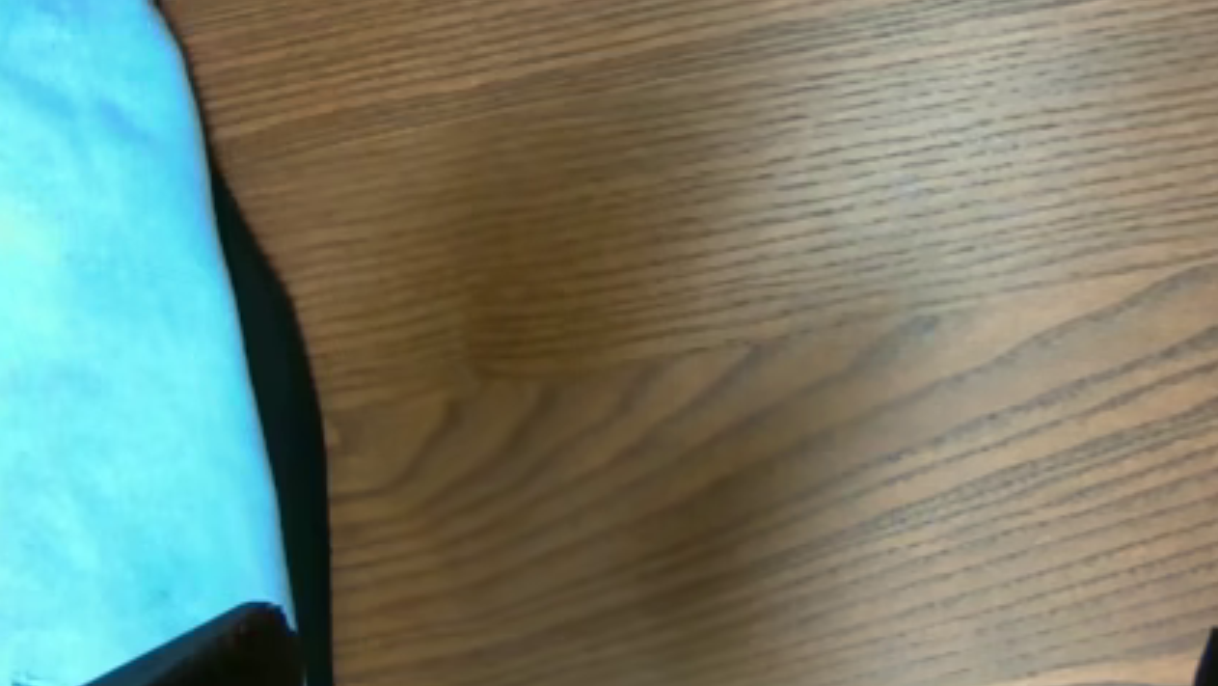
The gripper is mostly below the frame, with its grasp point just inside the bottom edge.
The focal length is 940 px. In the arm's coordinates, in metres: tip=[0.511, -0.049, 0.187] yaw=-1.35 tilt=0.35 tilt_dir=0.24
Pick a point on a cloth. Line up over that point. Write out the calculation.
Cloth: at (50, 516)
Spot straight below the gripper: (754, 373)
Error right in the image ≈ -0.208 m
Error up in the image ≈ -0.041 m
Image right, in the arm's axes = (cos(yaw), sin(yaw)) = (cos(-1.35), sin(-1.35)) = (0.219, -0.976)
Image up, in the arm's axes = (-sin(yaw), cos(yaw)) = (0.976, 0.219)
Move = error right × image right + error up × image up = -0.208 × (0.219, -0.976) + (-0.041) × (0.976, 0.219) = (-0.086, 0.194) m
Target = tip + move = (0.511, -0.049) + (-0.086, 0.194) = (0.425, 0.145) m
Length of the move = √((-0.086)² + 0.194²) = 0.212 m
Lined up before the move (within 0.02 m)? 0.212 ≥ 0.02, so no
